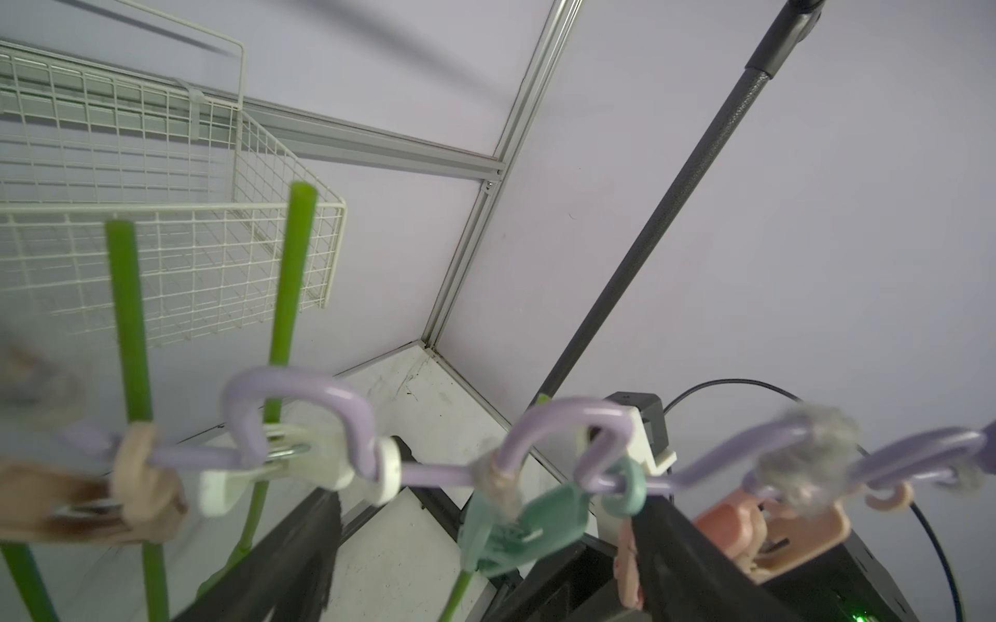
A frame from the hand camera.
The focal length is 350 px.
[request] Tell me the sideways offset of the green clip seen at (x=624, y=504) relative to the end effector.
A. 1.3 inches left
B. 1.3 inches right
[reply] B. 1.3 inches right
